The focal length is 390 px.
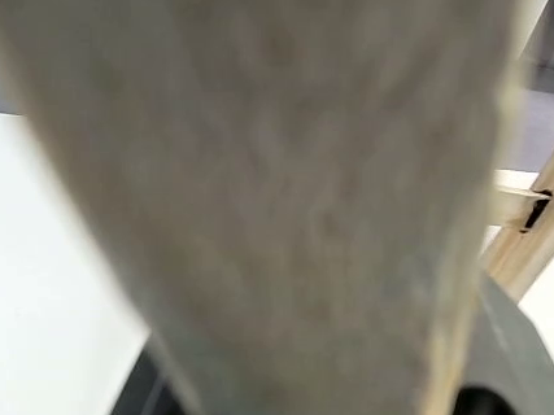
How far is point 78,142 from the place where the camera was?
47 millimetres

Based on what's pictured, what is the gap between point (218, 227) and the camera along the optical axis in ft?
0.160

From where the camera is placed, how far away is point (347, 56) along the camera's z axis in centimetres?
4.0

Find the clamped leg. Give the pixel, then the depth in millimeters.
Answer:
[270, 132], 44 millimeters

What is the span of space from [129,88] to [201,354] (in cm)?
3.7

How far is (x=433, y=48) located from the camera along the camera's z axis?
3.9 centimetres

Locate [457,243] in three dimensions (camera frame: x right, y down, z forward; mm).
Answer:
(22, 4, 47)

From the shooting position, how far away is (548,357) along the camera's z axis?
2.28 inches

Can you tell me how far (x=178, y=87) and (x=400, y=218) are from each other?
2.9 cm

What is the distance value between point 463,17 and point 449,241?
0.025 metres

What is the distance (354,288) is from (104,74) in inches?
1.50

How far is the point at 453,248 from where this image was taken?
4.8cm

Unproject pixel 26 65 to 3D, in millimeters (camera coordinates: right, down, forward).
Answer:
(-26, -15, 44)

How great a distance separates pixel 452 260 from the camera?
1.90 inches

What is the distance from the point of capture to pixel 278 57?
0.135 ft
